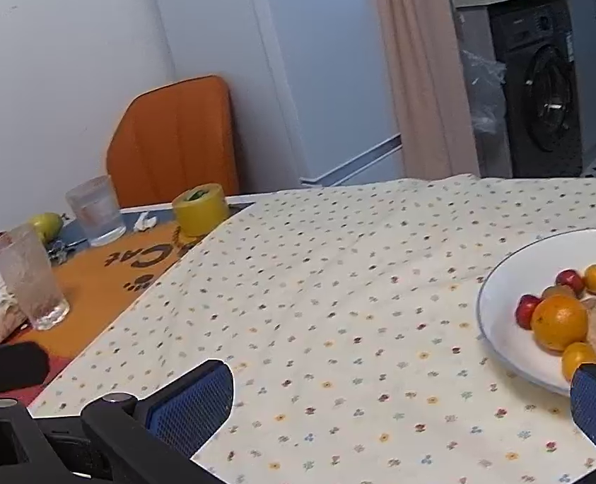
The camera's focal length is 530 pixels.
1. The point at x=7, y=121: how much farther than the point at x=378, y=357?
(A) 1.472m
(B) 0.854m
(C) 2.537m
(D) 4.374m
B
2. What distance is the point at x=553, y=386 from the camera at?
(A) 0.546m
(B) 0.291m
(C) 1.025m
B
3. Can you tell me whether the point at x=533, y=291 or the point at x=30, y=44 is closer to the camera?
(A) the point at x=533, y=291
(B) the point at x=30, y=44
A
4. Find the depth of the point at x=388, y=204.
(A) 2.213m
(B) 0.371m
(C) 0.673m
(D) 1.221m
C
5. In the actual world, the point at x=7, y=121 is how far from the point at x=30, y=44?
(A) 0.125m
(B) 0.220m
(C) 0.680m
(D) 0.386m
B
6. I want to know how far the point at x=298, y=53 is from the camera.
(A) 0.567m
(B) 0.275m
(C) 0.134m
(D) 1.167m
D
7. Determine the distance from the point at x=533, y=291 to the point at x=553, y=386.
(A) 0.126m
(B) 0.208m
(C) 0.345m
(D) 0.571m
A
